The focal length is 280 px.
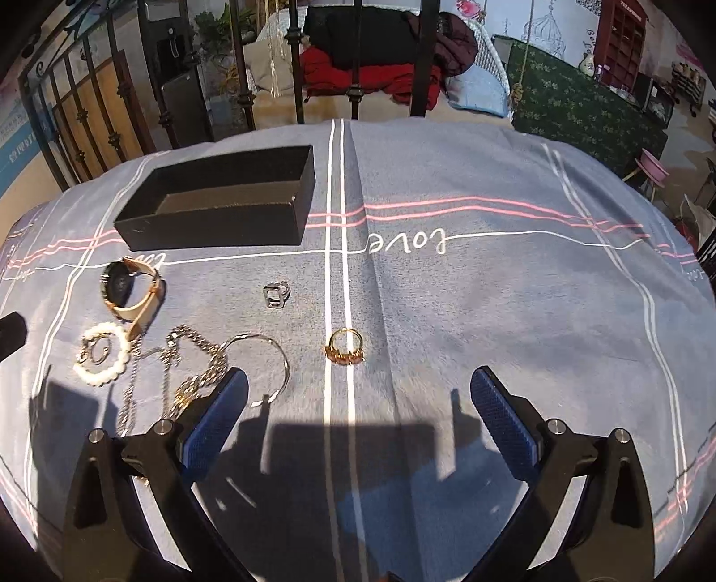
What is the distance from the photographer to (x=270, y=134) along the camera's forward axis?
0.326 m

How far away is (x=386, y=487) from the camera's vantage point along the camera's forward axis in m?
0.117

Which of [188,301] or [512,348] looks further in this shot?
[188,301]

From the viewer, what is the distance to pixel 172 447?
0.182 ft

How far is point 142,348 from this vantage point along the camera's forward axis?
0.532 feet

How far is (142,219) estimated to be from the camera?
0.603 ft

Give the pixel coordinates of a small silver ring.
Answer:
(276, 294)

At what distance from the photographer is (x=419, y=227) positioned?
0.219 metres

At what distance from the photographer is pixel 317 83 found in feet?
2.625

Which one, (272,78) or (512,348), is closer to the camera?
(512,348)

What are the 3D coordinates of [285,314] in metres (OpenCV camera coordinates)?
(-0.049, 0.016, 0.183)

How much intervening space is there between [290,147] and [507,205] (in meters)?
0.220

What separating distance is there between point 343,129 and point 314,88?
736 millimetres

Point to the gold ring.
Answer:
[345,347]

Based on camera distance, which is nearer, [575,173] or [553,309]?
[553,309]

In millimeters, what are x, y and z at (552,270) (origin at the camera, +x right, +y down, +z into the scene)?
(167, -17, 191)

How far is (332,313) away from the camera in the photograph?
0.182 m

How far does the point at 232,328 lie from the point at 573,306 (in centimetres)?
26.3

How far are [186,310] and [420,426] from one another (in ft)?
0.604
